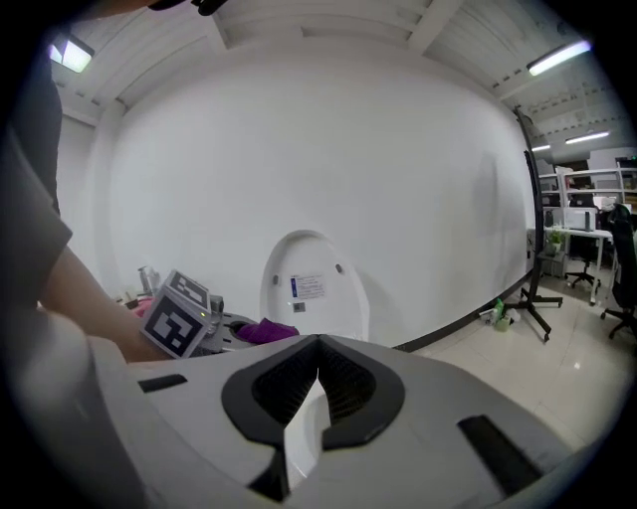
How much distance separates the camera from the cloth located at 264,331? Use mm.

Around 204 millimetres

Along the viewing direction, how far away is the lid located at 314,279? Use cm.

Around 63.4 centimetres

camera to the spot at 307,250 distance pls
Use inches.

Around 25.2 inches

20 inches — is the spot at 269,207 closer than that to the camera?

Nope

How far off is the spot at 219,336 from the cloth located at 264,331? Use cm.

Around 6.4 centimetres

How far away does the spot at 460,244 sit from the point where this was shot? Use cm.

Around 86.9 centimetres

